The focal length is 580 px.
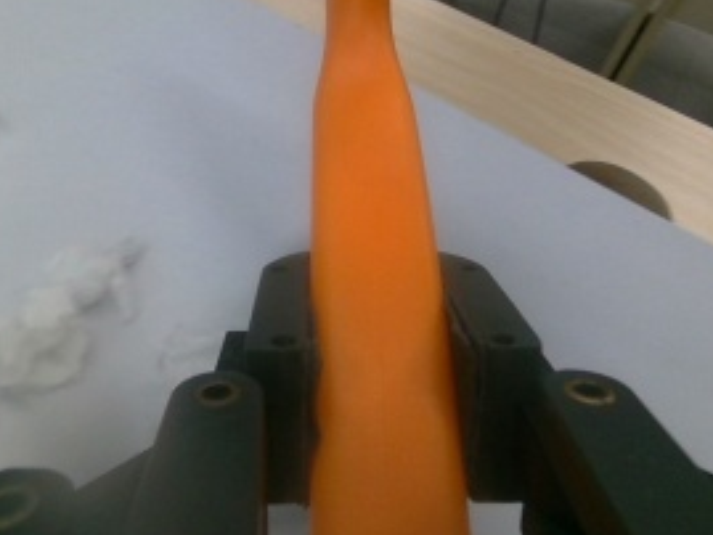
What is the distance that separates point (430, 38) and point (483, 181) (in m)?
0.12

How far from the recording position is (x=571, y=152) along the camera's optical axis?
264mm

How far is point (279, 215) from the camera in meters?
0.19

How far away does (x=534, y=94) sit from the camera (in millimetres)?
287

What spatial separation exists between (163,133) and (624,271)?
168 mm

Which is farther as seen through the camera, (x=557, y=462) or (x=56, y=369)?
(x=56, y=369)

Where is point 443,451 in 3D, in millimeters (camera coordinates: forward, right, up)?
(75, 11, -24)

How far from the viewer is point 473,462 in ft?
0.25

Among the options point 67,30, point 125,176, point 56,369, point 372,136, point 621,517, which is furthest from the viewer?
point 67,30

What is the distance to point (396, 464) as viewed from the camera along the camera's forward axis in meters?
0.07

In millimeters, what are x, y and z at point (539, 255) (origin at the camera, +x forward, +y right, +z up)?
(198, 61, 4)

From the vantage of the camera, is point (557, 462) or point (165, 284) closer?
point (557, 462)

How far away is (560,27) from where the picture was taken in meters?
1.33

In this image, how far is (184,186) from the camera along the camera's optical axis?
7.60 inches

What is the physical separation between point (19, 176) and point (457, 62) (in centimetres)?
20.9

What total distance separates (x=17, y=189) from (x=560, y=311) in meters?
0.18

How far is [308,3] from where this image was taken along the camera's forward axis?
0.31 metres

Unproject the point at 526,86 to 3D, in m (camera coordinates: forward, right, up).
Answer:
(0.290, 0.083, 0.090)

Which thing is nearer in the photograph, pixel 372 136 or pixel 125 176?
pixel 372 136

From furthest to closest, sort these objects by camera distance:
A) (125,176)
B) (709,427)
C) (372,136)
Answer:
(125,176), (709,427), (372,136)

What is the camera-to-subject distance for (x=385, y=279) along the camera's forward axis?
7.7cm

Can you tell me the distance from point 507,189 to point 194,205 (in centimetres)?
11.2

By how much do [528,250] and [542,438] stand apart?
0.14 m
